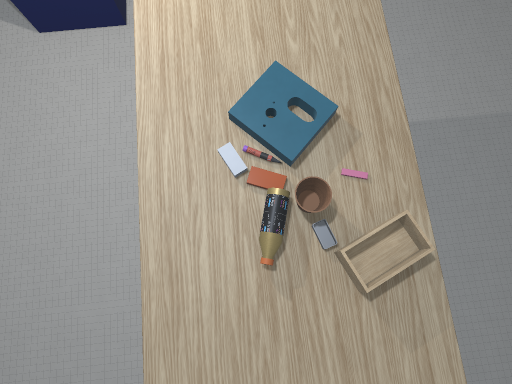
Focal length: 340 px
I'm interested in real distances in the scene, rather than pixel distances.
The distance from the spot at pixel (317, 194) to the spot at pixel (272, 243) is 17.3 cm.
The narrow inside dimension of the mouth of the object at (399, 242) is 8.9 cm.
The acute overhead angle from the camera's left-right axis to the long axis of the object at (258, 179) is 17 degrees.
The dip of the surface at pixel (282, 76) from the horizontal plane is 0 degrees.
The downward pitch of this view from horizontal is 77 degrees.
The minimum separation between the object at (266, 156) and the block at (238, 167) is 1.6 cm.
